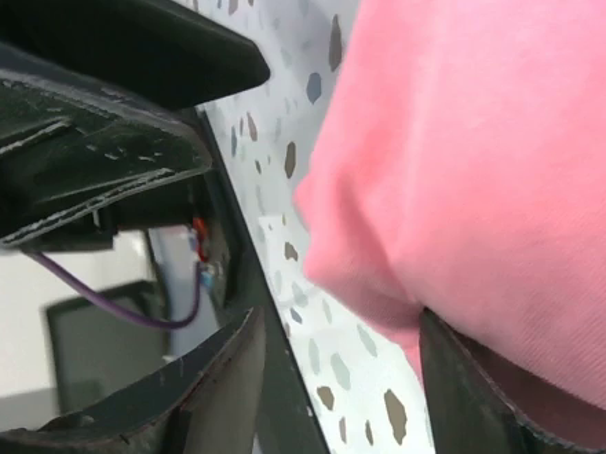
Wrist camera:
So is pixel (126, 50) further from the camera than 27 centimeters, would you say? Nope.
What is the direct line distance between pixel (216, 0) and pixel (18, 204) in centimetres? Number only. 23.0
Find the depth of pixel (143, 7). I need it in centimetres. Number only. 17.1
